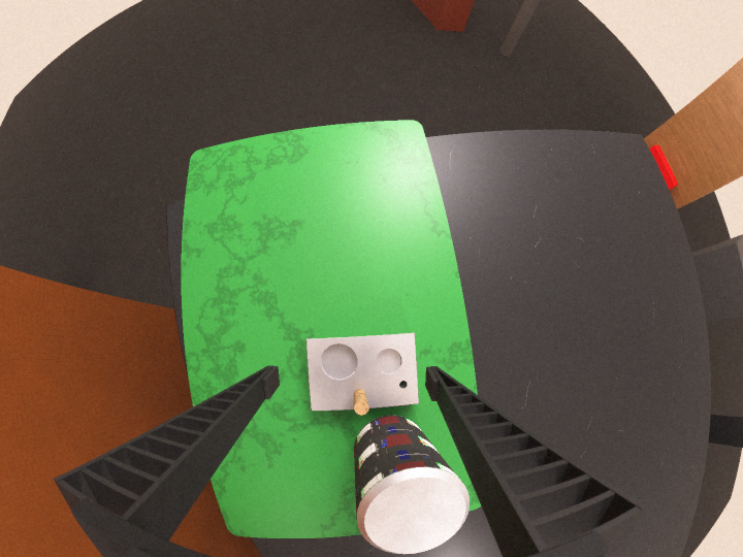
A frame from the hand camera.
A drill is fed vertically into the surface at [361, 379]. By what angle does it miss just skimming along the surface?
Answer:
90°
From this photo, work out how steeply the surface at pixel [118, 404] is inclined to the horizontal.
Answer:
90°
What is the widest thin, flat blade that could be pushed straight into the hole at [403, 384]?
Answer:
0.7 centimetres
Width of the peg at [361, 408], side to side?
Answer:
1.0 centimetres
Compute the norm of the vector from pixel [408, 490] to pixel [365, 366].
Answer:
12.2 centimetres
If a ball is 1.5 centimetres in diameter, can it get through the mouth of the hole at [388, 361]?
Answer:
yes
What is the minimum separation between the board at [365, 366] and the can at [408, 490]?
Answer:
1.1 centimetres
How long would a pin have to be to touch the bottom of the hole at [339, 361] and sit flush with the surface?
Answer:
0.6 centimetres
